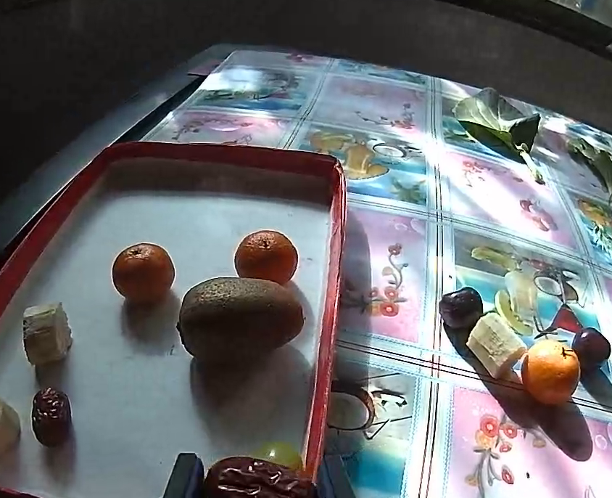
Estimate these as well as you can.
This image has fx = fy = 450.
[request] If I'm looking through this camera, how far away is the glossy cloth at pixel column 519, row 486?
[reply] 18.1 cm.
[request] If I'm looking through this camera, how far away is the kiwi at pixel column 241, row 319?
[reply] 20.1 cm.
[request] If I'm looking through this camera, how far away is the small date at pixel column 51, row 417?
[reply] 17.0 cm.
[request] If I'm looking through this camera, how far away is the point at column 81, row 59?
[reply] 135.6 cm.
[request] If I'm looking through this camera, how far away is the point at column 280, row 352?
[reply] 23.2 cm.
